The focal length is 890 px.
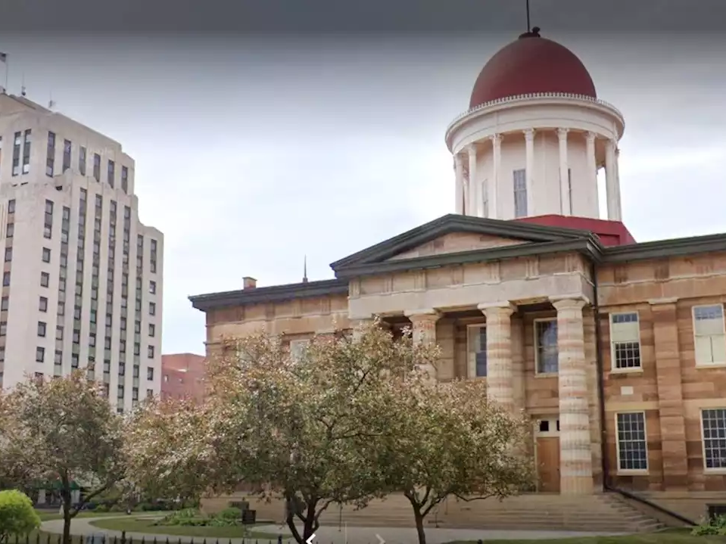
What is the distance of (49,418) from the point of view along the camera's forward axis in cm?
3448

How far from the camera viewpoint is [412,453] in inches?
950

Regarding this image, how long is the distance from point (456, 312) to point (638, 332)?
28.0 feet

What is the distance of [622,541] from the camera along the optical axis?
29953mm

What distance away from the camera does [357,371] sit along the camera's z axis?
2388 cm

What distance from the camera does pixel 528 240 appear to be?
135ft

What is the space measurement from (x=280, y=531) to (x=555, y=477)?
46.8 ft

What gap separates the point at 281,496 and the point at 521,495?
17.0 metres

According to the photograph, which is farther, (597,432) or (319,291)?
(319,291)

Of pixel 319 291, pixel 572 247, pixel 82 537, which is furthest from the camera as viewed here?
pixel 319 291

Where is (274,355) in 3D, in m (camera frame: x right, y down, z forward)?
(-2.44, 2.30, 24.79)

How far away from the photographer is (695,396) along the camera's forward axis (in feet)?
128

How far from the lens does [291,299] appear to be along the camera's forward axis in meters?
49.8

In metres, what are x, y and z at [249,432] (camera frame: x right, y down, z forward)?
(-2.79, 3.95, 22.15)

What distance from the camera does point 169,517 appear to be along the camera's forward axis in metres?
44.3

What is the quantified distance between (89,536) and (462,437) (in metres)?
17.0

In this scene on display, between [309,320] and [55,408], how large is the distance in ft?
56.6

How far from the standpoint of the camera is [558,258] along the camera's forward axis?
3999 cm

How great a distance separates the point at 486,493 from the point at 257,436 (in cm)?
1152

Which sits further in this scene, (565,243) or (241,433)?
(565,243)

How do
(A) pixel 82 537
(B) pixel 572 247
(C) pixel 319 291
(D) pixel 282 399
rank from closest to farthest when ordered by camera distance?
(D) pixel 282 399 < (A) pixel 82 537 < (B) pixel 572 247 < (C) pixel 319 291

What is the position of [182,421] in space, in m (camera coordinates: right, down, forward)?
(-4.86, 4.05, 24.33)
